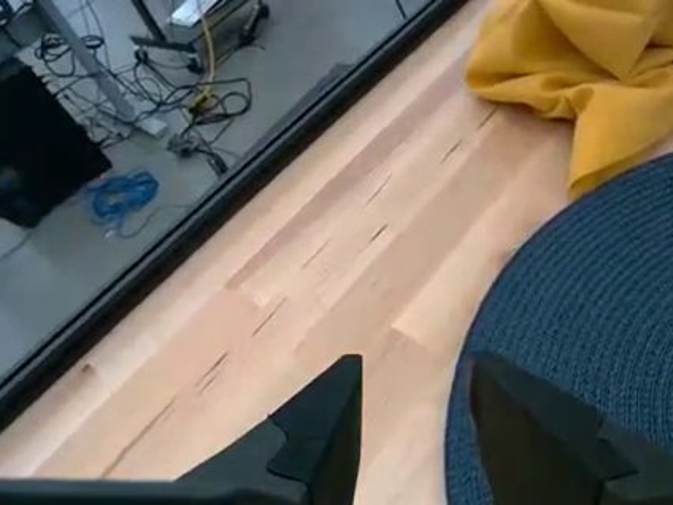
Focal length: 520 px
Operator: Forward gap along the approach axis between gripper tips and the cloth located at (594, 61)?
Robot: about 0.254 meters
Operator: What is the two-direction offset between the gripper axis and the cloth located at (594, 61)?
Robot: 0.129 meters to the right, then 0.082 meters up
